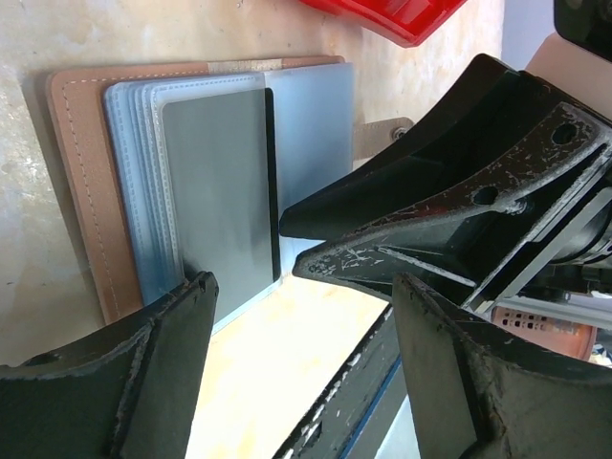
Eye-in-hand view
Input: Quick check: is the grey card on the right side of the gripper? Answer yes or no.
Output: No.
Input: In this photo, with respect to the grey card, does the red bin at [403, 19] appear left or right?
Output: right
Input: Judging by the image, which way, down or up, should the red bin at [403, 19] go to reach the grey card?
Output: down
